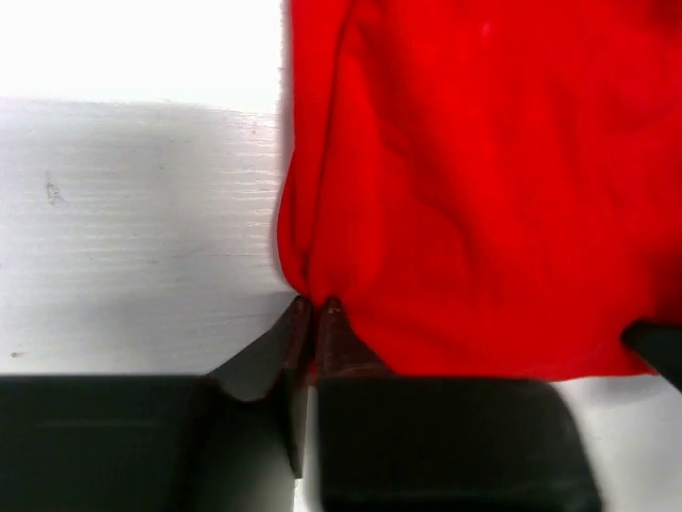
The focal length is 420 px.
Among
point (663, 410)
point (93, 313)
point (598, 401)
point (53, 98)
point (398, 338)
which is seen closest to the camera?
point (53, 98)

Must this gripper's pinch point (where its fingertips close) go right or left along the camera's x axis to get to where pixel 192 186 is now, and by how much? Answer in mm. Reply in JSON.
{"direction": "left", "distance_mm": 37}

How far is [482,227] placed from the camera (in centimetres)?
14.5

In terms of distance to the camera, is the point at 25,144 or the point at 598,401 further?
the point at 598,401

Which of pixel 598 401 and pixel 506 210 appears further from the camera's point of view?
pixel 598 401

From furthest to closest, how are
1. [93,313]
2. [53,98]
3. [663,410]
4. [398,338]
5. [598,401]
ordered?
1. [663,410]
2. [598,401]
3. [398,338]
4. [93,313]
5. [53,98]

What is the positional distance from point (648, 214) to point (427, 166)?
0.105 metres

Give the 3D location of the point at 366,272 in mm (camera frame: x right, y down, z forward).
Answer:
(11, 4, 139)

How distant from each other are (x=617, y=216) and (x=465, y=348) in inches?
3.24

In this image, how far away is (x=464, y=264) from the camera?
0.492ft

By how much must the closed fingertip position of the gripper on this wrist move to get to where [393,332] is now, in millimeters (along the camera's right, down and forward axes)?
(27, 9, 1)

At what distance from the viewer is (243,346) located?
149mm

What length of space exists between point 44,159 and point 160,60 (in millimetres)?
41

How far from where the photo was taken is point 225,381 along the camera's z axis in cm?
7.5

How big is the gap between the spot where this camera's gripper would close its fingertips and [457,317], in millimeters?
52

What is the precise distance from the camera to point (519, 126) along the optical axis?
5.68 inches

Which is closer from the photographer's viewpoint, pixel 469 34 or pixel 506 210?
pixel 469 34

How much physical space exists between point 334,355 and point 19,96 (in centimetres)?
10.2

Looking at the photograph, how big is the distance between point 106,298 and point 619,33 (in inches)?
7.57

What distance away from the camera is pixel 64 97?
0.108 m

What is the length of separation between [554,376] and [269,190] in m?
0.152

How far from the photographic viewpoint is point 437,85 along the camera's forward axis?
12.7 centimetres

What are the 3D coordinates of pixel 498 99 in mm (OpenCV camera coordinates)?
(55, -53, 139)

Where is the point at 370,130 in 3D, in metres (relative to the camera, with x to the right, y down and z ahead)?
(0.012, -0.040, 0.129)

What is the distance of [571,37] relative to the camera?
0.454 ft

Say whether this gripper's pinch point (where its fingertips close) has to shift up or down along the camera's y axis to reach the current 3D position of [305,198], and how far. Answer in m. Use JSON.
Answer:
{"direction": "up", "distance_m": 0.036}

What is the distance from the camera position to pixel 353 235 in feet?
0.439
